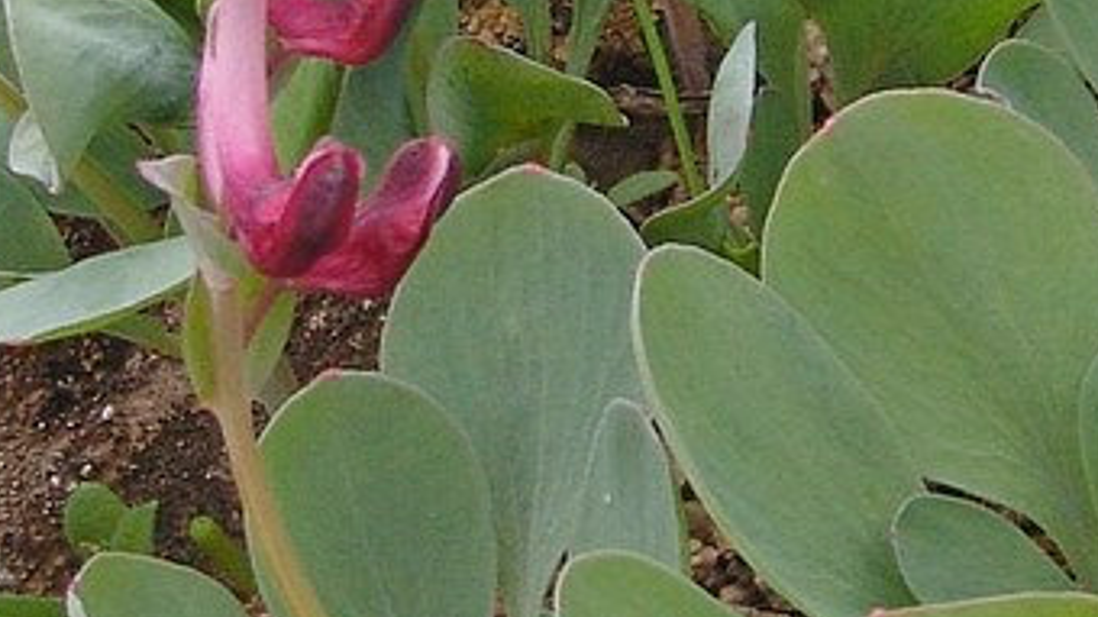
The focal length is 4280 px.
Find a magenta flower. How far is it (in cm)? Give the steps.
Location: (327, 176)
Edge pixels: (211, 11), (385, 292)
Size in the image = sqrt((385 - 211)^2 + (292 - 11)^2) = 331 px
Actual size: about 1.9 cm
Depth = focal length * actual size / size in the image = 4280 * 1.9 / 331 = 24.6 cm
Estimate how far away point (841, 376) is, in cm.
26.2
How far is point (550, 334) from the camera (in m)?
0.28
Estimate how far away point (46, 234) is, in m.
0.31
